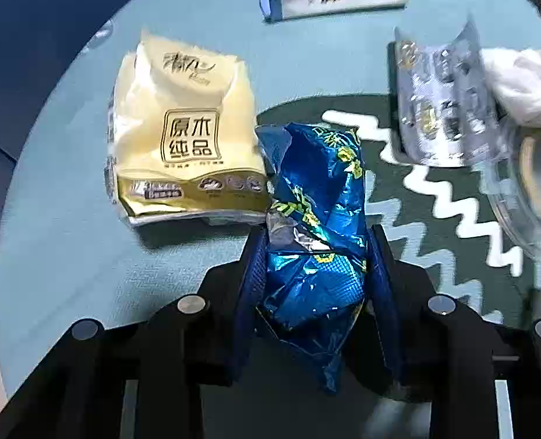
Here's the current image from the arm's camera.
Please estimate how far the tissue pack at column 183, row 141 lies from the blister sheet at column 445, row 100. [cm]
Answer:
Somewhere around 11.9 centimetres.
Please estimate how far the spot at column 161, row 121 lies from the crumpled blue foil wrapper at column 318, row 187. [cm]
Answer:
Somewhere around 5.9 centimetres.
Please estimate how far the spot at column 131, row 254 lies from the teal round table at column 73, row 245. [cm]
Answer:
Somewhere around 3.0 centimetres.
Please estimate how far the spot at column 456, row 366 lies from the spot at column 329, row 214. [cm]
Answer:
Somewhere around 6.3 centimetres.
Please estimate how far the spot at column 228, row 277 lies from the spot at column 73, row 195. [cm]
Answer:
Somewhere around 10.2 centimetres.
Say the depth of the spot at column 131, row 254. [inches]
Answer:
Depth: 5.5 inches.
